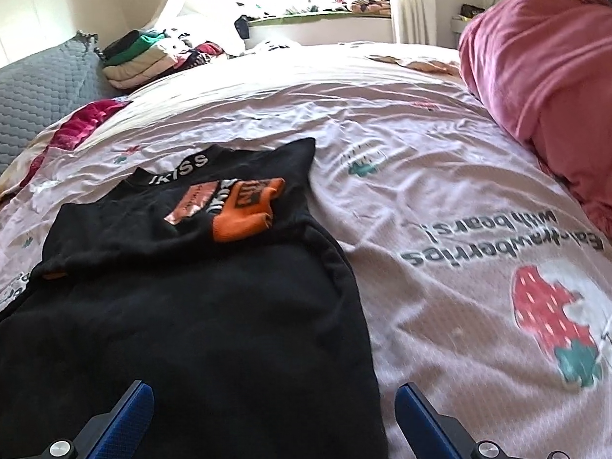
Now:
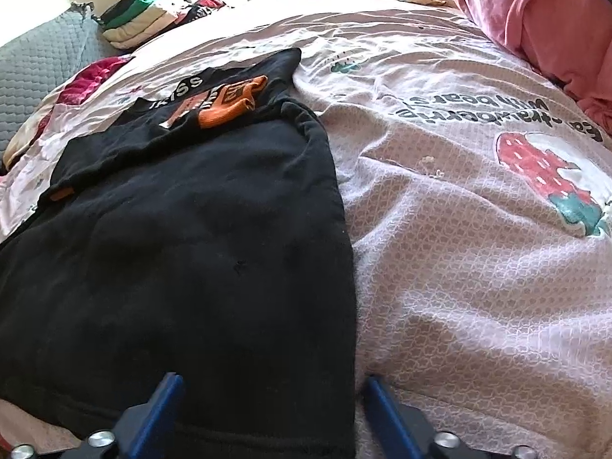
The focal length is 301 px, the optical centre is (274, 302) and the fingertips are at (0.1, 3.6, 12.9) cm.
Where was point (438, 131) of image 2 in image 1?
[464, 281]
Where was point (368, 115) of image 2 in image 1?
[402, 269]
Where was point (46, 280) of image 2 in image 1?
[48, 395]
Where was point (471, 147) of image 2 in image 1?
[492, 299]
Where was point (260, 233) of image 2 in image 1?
[298, 416]
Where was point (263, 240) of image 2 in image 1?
[301, 425]
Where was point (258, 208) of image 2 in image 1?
[293, 383]
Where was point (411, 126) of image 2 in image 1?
[443, 287]
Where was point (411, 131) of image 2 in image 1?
[444, 299]
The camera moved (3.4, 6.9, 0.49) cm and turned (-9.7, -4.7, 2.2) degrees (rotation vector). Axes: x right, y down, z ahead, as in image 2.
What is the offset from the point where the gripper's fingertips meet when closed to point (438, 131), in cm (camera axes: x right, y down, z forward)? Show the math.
Same point in image 1: (464, 281)
Lens distortion: too large to triangulate
Depth by eye ≈ 16.7 cm
Right of the camera ≈ 11.9 cm
Down from the camera ≈ -12.4 cm
Offset = (right, down, depth) − fingertips = (11.9, -12.4, 16.7) − (0.1, 3.6, 12.9) = (11.8, -16.0, 3.8) cm
If I closed now, would that point be between the fingertips? no
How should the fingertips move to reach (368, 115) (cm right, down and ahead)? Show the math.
Same point in image 1: (402, 269)
Lens distortion: too large to triangulate
Depth by eye ≈ 16.2 cm
Right of the camera ≈ 6.2 cm
Down from the camera ≈ -12.3 cm
Offset = (right, down, depth) − fingertips = (6.2, -12.3, 16.2) − (0.1, 3.6, 12.9) = (6.1, -15.9, 3.3) cm
If I closed now, would that point be between the fingertips? no
